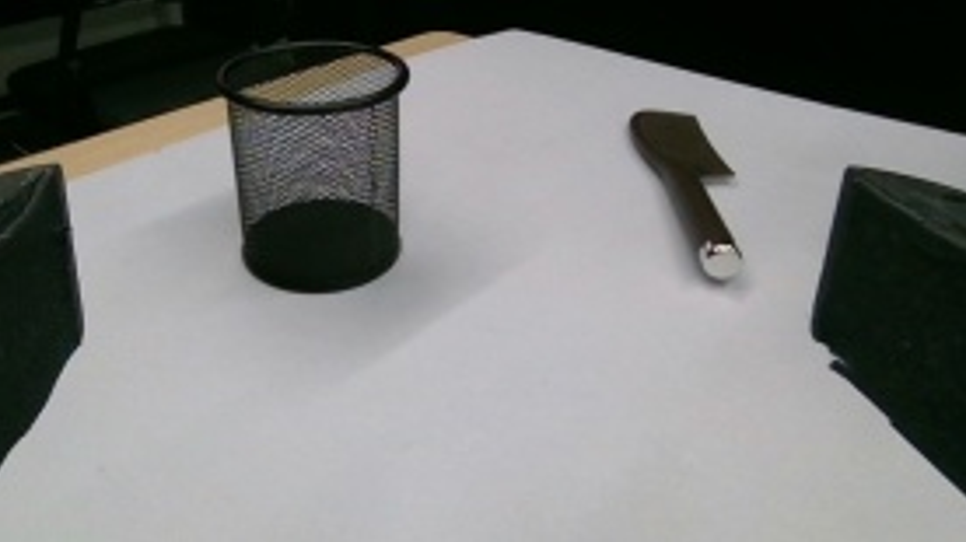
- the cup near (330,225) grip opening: 7.5 centimeters
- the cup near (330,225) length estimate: 12.7 centimeters
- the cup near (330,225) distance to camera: 35.4 centimeters
